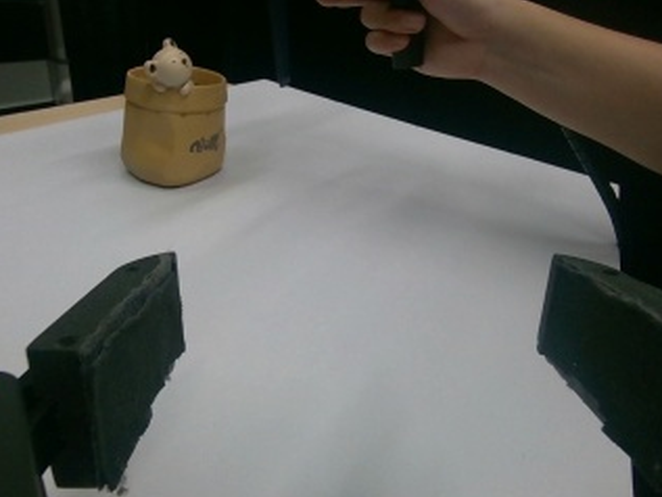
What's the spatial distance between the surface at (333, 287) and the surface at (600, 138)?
about 0.226 m
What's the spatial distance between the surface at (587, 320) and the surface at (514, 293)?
about 0.246 m
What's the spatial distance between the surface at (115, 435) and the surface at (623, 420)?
about 0.083 m
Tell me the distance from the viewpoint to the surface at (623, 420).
about 0.077 m
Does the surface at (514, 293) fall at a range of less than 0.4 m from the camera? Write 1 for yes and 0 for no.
1
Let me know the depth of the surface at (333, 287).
about 0.286 m
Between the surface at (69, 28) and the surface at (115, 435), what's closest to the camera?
the surface at (115, 435)
